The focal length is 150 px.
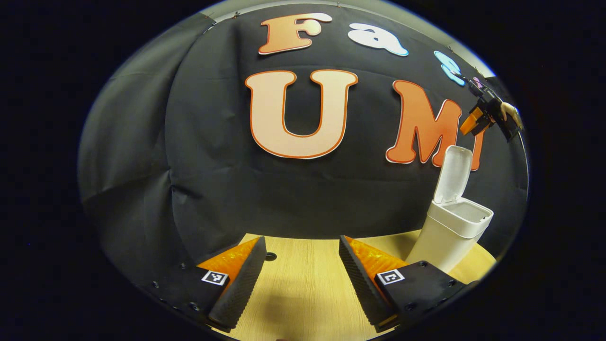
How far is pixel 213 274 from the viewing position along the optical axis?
63mm

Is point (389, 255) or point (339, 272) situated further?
point (339, 272)

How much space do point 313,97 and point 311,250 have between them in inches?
25.78

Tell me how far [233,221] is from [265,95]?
53.9 cm

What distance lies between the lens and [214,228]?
46.8 cm

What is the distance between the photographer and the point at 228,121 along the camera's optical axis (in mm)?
437

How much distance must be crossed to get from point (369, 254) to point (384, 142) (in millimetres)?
446

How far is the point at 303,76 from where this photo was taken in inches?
14.82

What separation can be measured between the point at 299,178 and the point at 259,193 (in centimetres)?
16.5

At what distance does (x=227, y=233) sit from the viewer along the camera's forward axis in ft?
1.71

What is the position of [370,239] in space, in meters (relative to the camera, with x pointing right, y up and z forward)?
(0.327, -0.361, 0.610)

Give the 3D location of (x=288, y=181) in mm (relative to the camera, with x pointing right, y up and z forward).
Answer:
(-49, -30, 512)

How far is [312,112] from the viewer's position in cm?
42.0

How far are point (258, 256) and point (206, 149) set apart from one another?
16.71 inches

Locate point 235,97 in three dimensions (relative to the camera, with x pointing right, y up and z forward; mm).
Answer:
(-232, 295, 423)

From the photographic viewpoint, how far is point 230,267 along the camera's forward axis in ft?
0.27

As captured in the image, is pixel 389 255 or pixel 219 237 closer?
pixel 389 255

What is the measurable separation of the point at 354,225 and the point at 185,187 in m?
0.65

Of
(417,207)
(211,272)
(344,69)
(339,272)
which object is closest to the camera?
(211,272)

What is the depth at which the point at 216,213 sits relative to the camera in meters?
0.47

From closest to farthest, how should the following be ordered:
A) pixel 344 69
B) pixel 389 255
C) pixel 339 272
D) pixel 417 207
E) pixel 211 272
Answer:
pixel 211 272 → pixel 389 255 → pixel 344 69 → pixel 339 272 → pixel 417 207

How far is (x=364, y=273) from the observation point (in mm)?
74

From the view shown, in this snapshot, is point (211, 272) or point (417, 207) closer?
point (211, 272)
